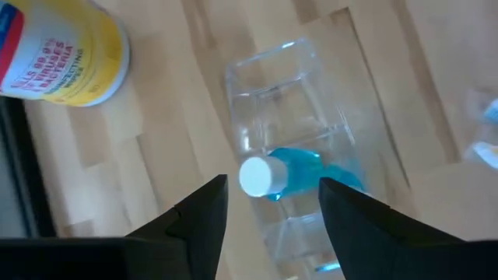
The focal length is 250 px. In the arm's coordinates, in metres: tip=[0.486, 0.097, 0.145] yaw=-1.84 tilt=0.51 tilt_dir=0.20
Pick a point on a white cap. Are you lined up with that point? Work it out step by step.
White cap: at (263, 169)
Spot straight below the gripper: (286, 181)
Gap right in the image ≈ -0.012 m
Gap up in the image ≈ 0.007 m
Image right, in the arm's axes = (cos(yaw), sin(yaw)) = (cos(-1.84), sin(-1.84)) = (-0.266, -0.964)
Image up, in the arm's axes = (-sin(yaw), cos(yaw)) = (0.964, -0.266)
Move = gap right * image right + gap up * image up = -0.012 * (-0.266, -0.964) + 0.007 * (0.964, -0.266) = (0.010, 0.010) m
New position = tip + move = (0.486, 0.097) + (0.010, 0.010) = (0.496, 0.107) m
Distance to move = sqrt(0.010^2 + 0.010^2) = 0.014 m
Lined up (within 0.02 m)? 0.014 < 0.02, so yes
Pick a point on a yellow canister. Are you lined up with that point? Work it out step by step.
Yellow canister: at (64, 47)
Spot straight below the gripper: (286, 181)
Gap right in the image ≈ -0.166 m
Gap up in the image ≈ 0.101 m
Image right, in the arm's axes = (cos(yaw), sin(yaw)) = (cos(-1.84), sin(-1.84)) = (-0.266, -0.964)
Image up, in the arm's axes = (-sin(yaw), cos(yaw)) = (0.964, -0.266)
Move = gap right * image right + gap up * image up = -0.166 * (-0.266, -0.964) + 0.101 * (0.964, -0.266) = (0.142, 0.133) m
New position = tip + move = (0.486, 0.097) + (0.142, 0.133) = (0.628, 0.230) m
Distance to move = sqrt(0.142^2 + 0.133^2) = 0.195 m
Lined up (within 0.02 m)? 0.195 >= 0.02, so no
